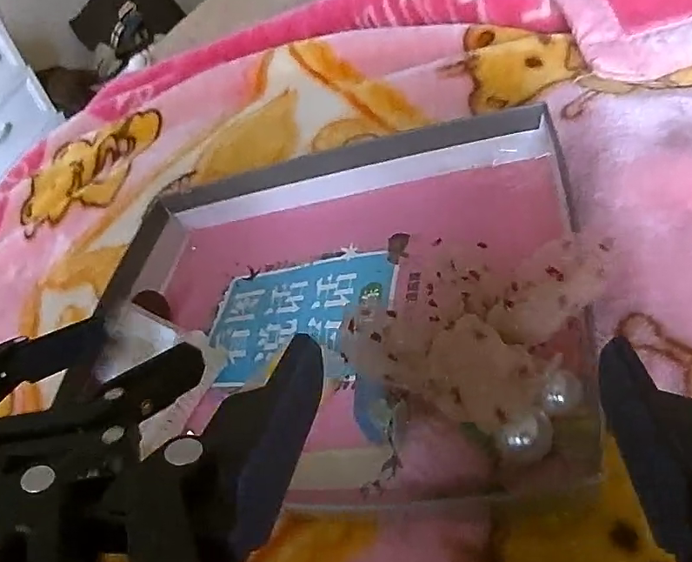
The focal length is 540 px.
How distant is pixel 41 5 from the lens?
5.805ft

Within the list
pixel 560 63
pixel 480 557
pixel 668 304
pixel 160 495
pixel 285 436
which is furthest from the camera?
pixel 560 63

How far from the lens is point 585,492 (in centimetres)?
15.4

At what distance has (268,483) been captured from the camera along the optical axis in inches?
3.63

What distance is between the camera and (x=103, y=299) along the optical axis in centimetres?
35.2

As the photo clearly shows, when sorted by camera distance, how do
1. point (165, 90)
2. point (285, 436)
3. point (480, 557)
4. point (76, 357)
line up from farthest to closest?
point (165, 90) → point (76, 357) → point (480, 557) → point (285, 436)

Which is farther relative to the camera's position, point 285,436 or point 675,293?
point 675,293

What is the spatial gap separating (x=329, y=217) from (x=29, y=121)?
1.512 m

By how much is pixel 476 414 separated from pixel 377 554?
91mm

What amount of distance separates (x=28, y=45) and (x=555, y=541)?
7.621 ft

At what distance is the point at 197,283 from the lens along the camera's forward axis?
0.378 metres

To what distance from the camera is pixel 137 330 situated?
0.235 m

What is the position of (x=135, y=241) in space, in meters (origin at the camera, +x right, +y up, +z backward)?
(-0.163, 0.026, -0.388)

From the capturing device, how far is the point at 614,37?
0.331 meters

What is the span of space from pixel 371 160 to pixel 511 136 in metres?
0.094

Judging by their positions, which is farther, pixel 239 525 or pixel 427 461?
pixel 427 461

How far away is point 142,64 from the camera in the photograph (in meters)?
0.963

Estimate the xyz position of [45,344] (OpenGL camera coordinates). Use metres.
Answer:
(-0.145, -0.034, -0.225)

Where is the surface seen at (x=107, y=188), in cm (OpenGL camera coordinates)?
(-27.6, 9.5, -56.0)

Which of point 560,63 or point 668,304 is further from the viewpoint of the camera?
point 560,63

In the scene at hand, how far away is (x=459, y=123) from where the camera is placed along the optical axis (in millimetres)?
316

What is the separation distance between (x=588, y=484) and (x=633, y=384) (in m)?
0.077

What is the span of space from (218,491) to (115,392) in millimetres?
105
